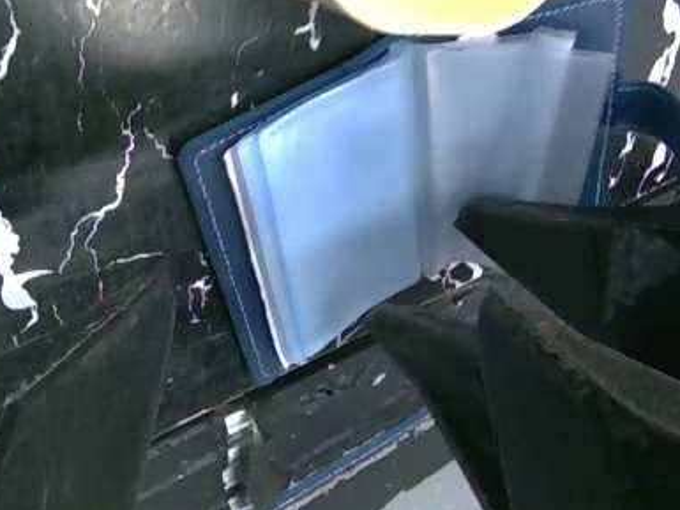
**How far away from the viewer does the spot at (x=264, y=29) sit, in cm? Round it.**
I'd estimate 18 centimeters.

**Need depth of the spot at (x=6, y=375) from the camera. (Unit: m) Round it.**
The camera is 0.09 meters from the spot at (x=6, y=375).

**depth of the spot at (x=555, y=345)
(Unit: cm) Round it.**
Roughly 10 centimeters.

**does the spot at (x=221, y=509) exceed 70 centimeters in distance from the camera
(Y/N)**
N.

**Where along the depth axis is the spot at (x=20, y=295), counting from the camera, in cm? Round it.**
It's roughly 18 centimeters from the lens.

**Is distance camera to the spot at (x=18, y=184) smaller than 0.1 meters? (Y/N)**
N.

